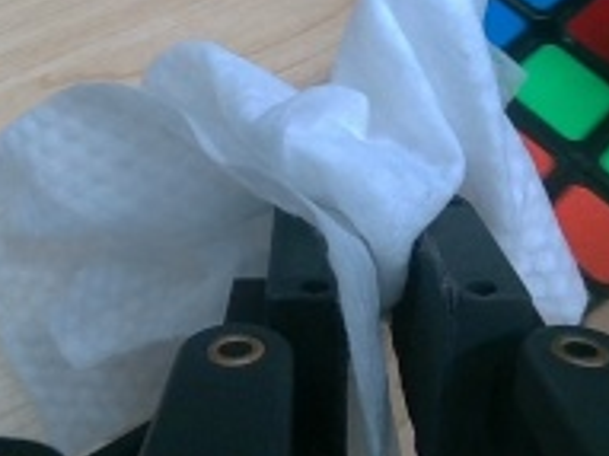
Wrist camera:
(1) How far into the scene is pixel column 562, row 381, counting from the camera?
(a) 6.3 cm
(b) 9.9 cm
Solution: (a)
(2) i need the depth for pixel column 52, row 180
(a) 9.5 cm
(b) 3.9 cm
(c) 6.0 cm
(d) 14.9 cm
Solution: (a)
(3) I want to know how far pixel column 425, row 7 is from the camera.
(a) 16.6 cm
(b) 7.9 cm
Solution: (b)
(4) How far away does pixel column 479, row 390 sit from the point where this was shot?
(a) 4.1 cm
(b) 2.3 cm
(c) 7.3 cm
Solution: (c)
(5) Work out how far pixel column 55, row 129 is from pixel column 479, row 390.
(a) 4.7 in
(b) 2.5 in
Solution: (b)
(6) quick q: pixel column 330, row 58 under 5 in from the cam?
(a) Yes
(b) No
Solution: (b)
